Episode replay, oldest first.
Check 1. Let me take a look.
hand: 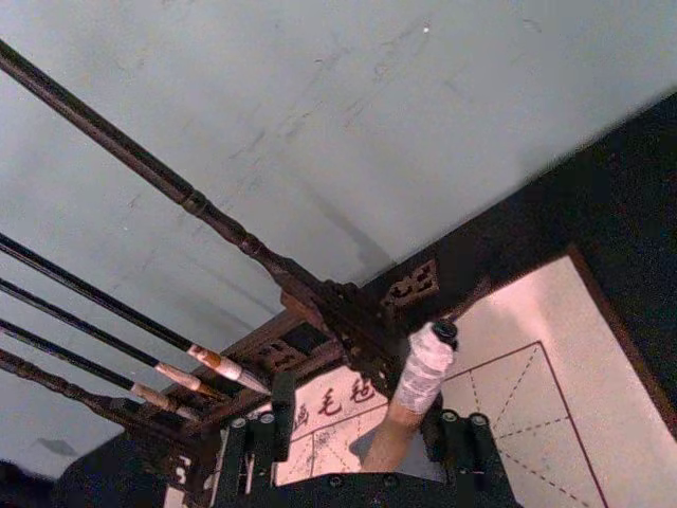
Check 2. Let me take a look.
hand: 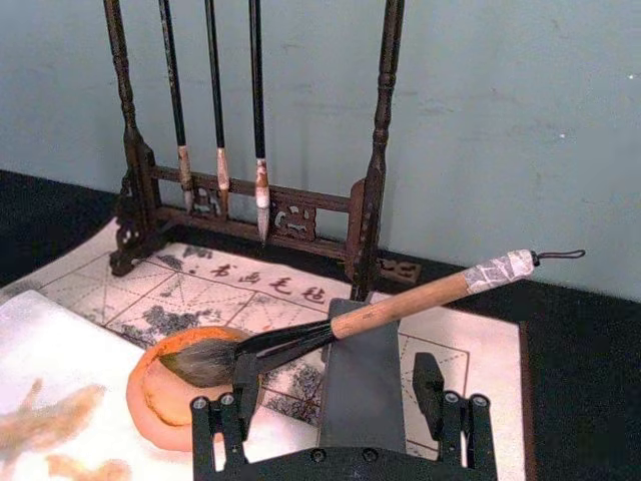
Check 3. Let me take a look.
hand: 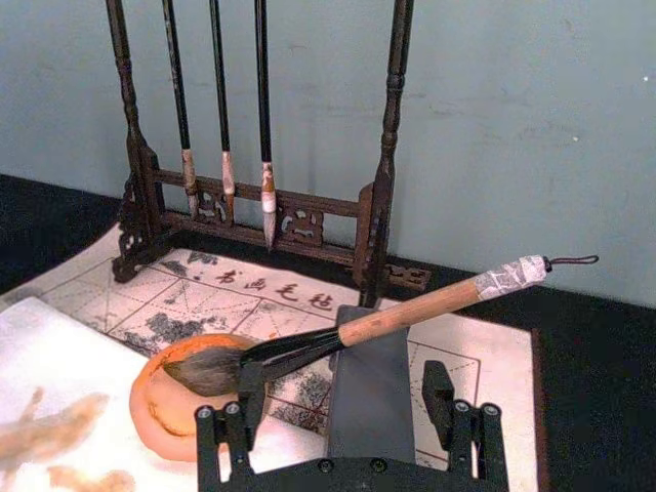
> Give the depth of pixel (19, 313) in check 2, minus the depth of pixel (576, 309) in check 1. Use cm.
9.5 centimetres
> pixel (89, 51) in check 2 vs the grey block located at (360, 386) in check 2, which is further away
pixel (89, 51) in check 2
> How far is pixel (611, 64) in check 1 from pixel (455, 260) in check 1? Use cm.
18.0 centimetres
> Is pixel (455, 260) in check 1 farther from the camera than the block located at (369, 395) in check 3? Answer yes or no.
yes
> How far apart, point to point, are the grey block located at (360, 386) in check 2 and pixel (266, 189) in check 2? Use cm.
19.0 centimetres
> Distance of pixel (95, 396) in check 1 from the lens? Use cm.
37.3 centimetres
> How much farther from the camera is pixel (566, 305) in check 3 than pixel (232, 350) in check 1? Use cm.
7.5 centimetres
